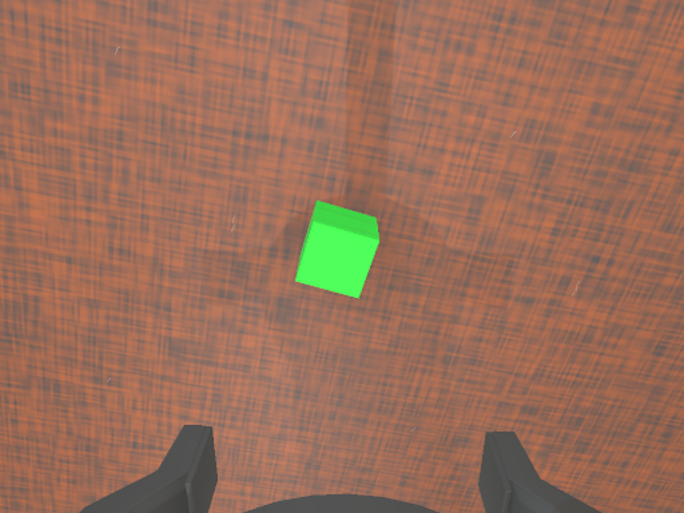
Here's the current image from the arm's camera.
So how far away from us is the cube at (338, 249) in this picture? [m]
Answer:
approx. 0.306 m
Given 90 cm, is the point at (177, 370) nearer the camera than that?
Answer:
yes
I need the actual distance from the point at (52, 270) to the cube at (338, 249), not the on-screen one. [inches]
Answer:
approx. 8.0 in
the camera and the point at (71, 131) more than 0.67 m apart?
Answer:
no
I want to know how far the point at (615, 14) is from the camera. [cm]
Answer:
approx. 29.0 cm
